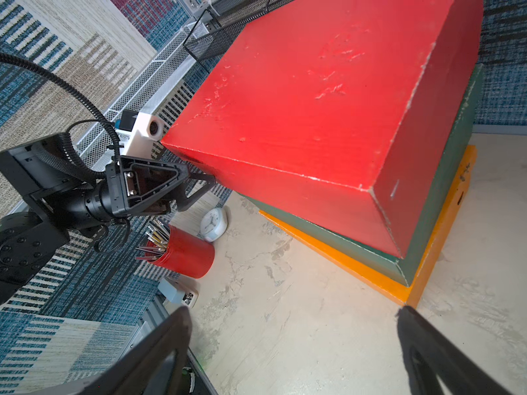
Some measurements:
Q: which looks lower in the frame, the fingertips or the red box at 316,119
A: the fingertips
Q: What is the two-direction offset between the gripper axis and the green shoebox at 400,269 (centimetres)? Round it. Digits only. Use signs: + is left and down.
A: (-11, 8)
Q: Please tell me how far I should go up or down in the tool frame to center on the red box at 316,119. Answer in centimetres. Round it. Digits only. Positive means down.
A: -6
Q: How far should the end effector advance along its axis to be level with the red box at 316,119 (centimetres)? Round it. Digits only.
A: 11
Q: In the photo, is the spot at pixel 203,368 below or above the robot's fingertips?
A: below
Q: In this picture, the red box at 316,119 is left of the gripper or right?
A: right
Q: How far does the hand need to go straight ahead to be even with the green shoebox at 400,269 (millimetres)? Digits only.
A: 114
